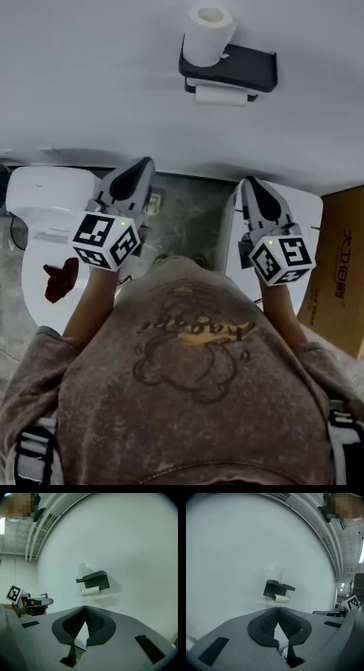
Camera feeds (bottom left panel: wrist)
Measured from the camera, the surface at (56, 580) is 59.7 centimeters away.
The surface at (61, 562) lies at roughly 52.4 centimeters from the camera.
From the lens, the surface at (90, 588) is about 26.3 centimeters away.
